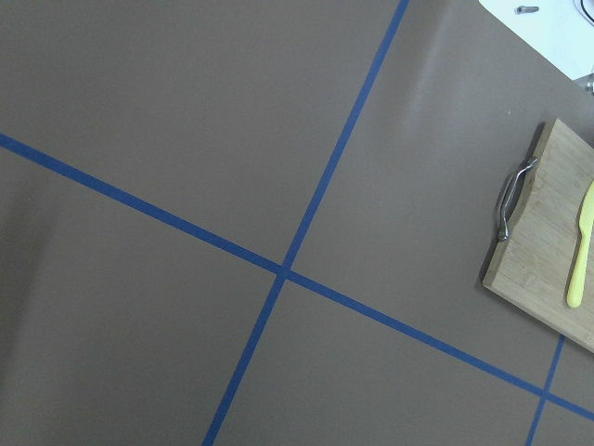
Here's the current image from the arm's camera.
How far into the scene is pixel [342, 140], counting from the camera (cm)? 46.1 centimetres
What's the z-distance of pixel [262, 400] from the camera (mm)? 429 millimetres
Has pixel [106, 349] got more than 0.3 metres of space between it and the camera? Yep
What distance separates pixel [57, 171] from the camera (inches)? 14.5 inches
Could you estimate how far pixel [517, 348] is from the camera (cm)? 54.5 centimetres
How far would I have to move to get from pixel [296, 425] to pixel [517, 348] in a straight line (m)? 0.301 metres
